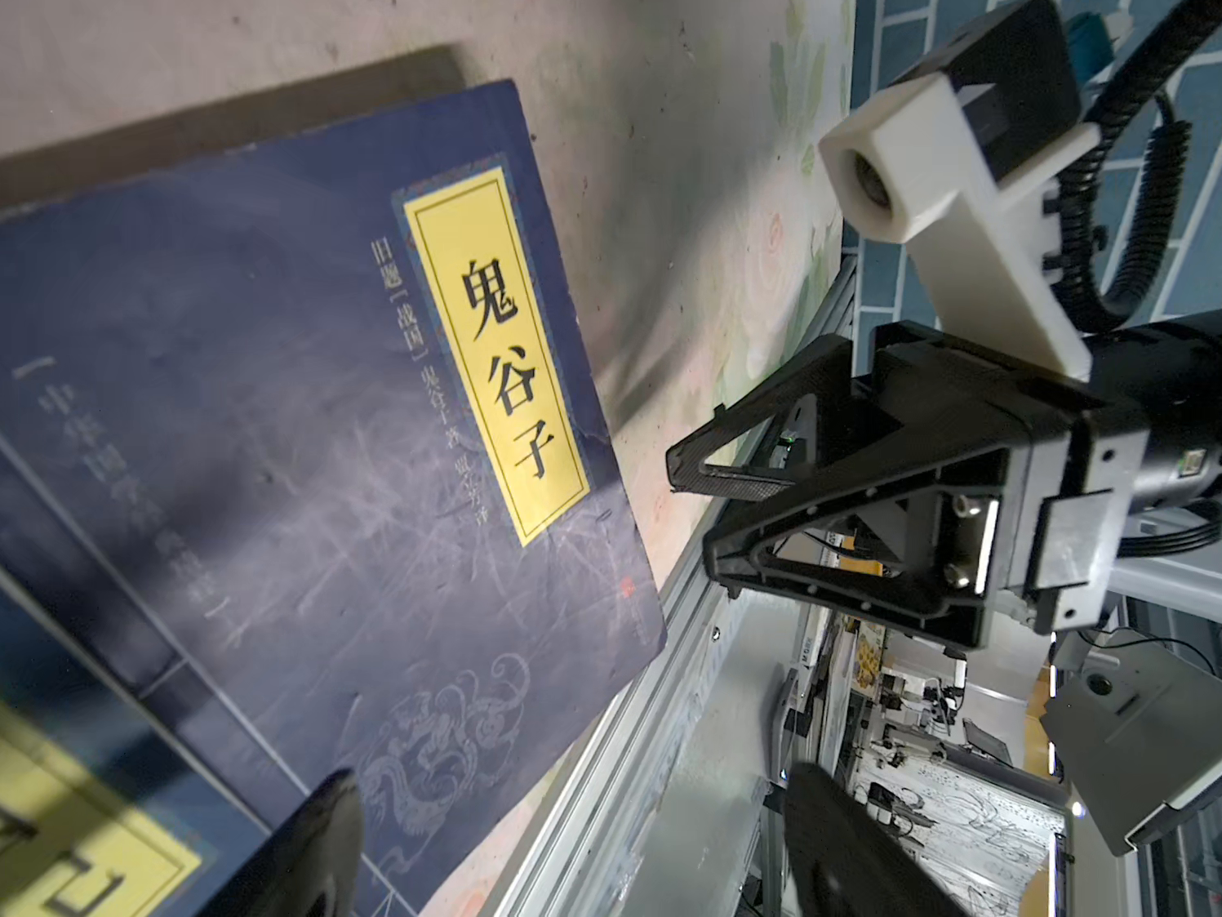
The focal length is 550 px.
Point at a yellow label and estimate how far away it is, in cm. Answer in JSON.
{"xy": [459, 217], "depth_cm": 12.3}
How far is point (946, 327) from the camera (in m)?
0.174
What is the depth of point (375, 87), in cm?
12.1
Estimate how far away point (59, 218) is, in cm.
7.6
